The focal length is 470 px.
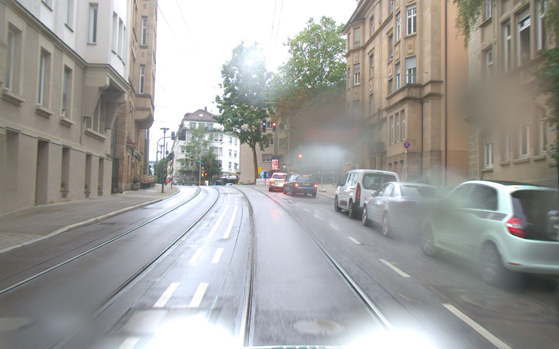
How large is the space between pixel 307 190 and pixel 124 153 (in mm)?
11877

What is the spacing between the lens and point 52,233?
35.8 ft

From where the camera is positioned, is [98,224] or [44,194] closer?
[98,224]

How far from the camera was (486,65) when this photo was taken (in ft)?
74.3

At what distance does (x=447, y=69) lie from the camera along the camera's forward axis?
28.8m

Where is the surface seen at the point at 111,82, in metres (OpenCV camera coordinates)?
(-8.32, -4.11, 22.68)

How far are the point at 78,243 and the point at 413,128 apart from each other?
23.9m

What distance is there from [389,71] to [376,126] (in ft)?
15.9

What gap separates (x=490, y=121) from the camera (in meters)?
21.9

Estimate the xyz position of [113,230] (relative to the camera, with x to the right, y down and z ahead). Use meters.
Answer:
(-4.29, 1.42, 11.85)

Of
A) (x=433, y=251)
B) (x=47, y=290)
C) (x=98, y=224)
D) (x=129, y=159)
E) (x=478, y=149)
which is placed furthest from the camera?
(x=129, y=159)

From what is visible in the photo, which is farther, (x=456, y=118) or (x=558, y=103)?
(x=456, y=118)

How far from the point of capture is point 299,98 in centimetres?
6992

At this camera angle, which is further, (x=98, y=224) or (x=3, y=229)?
(x=98, y=224)

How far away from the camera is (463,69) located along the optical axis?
29.1 metres

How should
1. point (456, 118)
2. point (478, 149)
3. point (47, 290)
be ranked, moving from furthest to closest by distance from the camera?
1. point (456, 118)
2. point (478, 149)
3. point (47, 290)

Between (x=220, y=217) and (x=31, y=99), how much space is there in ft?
25.0

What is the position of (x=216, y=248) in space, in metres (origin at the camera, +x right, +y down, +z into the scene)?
(-1.32, 1.43, 9.19)

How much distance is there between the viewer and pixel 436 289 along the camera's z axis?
6.36 meters

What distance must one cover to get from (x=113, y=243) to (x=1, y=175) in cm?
640

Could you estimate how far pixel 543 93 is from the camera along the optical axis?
9542 mm

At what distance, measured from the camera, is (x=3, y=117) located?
46.5 feet

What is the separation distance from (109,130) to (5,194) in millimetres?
11509
